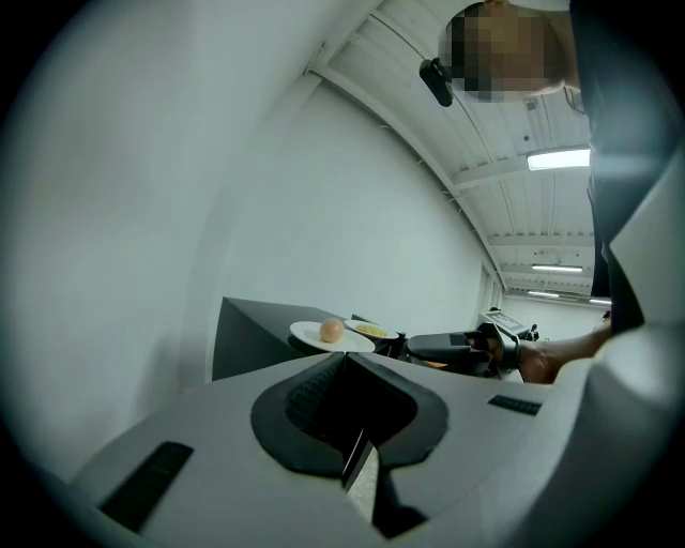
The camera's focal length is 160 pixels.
<question>the camera and the spot at (475, 236) more than 6 m apart? Write 1 for yes and 0 for no.</question>
<answer>0</answer>
<question>Is the spot at (223, 146) more in the foreground than the spot at (363, 232)? Write 1 for yes and 0 for no.</question>
<answer>1</answer>
<question>Can you measure the spot at (363, 232) to the spot at (475, 236)? In m, please.</question>
<answer>It's about 2.606 m.</answer>
<question>Does the spot at (304, 301) fall at a range of less than 0.4 m from the camera? Write 1 for yes and 0 for no.</question>
<answer>0</answer>
<question>What distance separates the spot at (346, 310) from the camera? In m, please.</question>
<answer>1.096 m or so.</answer>
<question>How far is the spot at (379, 242) from me, looking through this camera? In m, please.</question>
<answer>That's 1.227 m.</answer>
<question>Range to the spot at (212, 195)? In m, please.</question>
<answer>The depth is 0.630 m.</answer>
